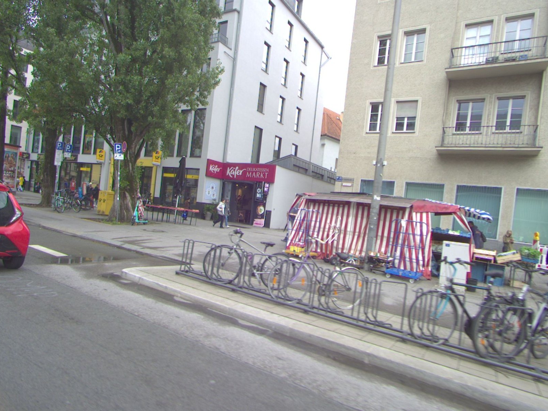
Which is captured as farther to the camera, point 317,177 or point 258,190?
point 317,177

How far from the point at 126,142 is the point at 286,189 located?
11929 millimetres

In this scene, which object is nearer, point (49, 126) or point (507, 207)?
point (507, 207)

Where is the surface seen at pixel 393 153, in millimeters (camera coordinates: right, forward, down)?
(6895, 19377, -2888)

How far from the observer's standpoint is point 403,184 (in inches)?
745

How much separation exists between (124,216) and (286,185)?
475 inches

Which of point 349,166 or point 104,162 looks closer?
point 349,166

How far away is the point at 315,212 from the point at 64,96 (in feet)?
41.8

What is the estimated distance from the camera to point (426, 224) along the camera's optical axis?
31.5 feet

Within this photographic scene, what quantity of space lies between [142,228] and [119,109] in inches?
209

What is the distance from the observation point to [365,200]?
1025 centimetres

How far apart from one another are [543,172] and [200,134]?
22523 millimetres

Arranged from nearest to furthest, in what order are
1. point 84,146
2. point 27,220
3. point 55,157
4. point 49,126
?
point 27,220 < point 49,126 < point 55,157 < point 84,146

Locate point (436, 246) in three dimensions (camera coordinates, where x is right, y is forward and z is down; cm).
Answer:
(498, 1019, 122)

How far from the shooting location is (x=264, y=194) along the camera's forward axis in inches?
930

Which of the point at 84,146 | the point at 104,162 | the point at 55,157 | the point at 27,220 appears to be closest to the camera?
the point at 27,220

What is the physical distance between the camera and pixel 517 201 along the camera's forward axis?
16000 mm

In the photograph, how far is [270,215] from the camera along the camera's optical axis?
77.3ft

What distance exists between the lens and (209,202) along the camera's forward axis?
2521 centimetres

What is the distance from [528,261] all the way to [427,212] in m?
3.03

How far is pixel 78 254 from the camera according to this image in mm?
7797

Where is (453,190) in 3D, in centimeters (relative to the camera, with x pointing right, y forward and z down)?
(946, 1751, -78)

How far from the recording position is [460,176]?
1739cm
